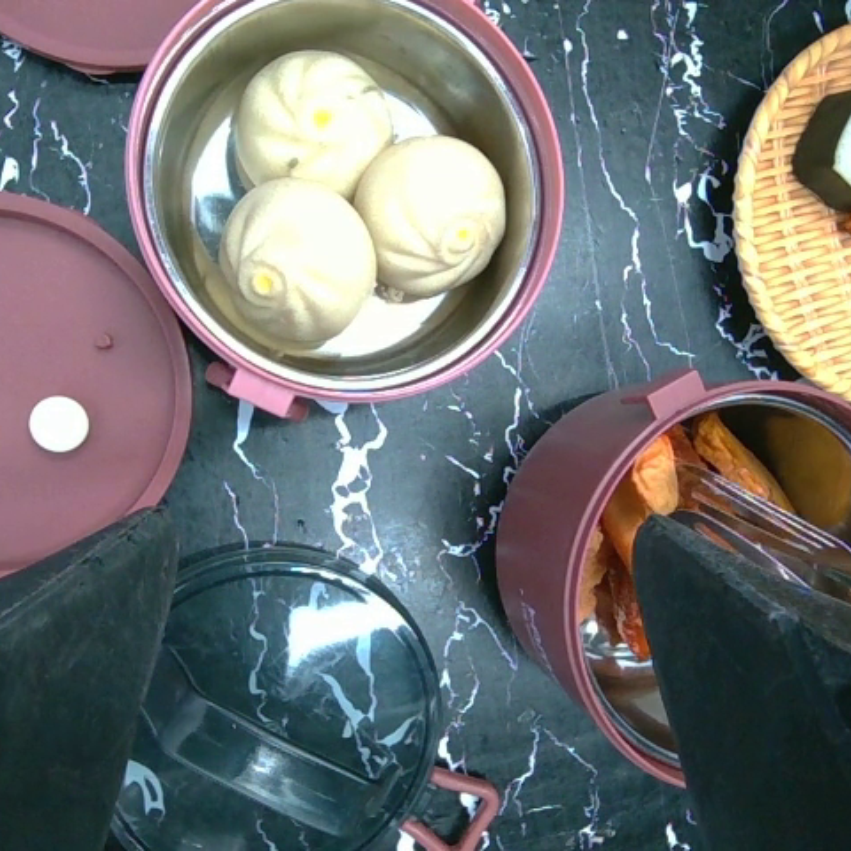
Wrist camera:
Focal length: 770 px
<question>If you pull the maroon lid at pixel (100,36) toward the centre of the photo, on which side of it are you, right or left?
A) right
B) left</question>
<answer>A</answer>
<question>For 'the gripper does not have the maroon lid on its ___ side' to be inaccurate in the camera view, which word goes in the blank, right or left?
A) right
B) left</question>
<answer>B</answer>
